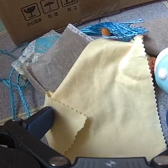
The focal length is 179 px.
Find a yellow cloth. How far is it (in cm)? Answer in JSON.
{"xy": [110, 87], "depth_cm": 15.9}
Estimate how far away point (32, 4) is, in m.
0.181
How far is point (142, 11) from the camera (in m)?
0.251
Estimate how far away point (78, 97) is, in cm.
15.0
